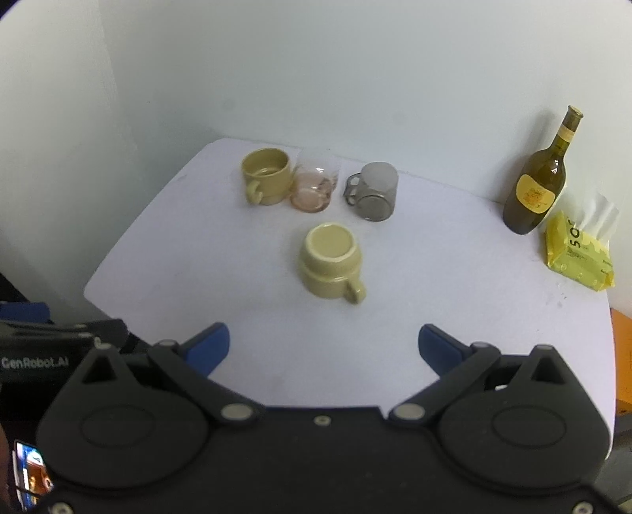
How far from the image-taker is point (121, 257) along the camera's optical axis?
0.45 metres

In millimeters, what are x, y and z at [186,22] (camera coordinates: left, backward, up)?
(301, -436, 503)

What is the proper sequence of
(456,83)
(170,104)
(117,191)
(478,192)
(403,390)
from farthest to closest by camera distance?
1. (117,191)
2. (170,104)
3. (478,192)
4. (456,83)
5. (403,390)

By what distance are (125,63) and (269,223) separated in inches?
26.47

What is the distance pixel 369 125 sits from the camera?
53.0cm

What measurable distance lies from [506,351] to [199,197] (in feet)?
1.97

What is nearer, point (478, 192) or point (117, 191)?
point (478, 192)

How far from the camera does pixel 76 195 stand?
2.127 feet

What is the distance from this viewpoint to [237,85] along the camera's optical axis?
54.5cm

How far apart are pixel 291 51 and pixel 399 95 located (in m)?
0.22

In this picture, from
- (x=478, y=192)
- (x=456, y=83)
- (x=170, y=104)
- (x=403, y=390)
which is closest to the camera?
(x=403, y=390)

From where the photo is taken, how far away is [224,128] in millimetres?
650

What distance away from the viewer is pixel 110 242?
84.4 centimetres

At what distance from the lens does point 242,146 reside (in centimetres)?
63.6

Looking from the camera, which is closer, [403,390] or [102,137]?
[403,390]

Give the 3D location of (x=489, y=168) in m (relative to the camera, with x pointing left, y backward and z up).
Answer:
(-0.322, -0.495, 0.168)

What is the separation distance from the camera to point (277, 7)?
38.4cm

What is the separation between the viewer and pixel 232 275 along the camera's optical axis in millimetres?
429

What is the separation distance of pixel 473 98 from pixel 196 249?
53.8cm

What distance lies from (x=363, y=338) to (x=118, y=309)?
1.262 ft

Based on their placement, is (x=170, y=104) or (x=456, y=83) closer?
(x=456, y=83)

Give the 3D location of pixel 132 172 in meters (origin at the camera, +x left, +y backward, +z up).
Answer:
(0.674, -0.841, 0.286)

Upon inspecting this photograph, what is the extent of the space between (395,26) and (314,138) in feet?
0.98
